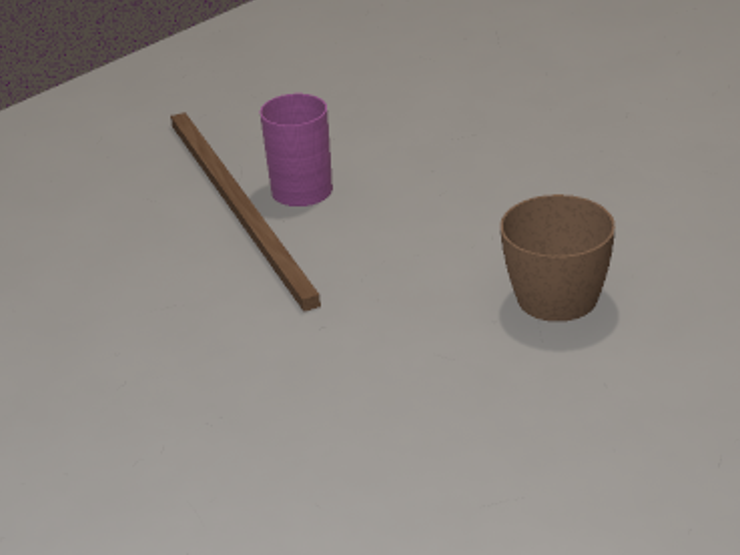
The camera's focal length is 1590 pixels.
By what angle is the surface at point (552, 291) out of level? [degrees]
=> roughly 79 degrees
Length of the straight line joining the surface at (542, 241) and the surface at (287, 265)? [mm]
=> roughly 177 mm
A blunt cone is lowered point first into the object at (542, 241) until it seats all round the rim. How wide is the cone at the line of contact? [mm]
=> roughly 72 mm
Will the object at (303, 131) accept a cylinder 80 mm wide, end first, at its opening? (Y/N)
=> N
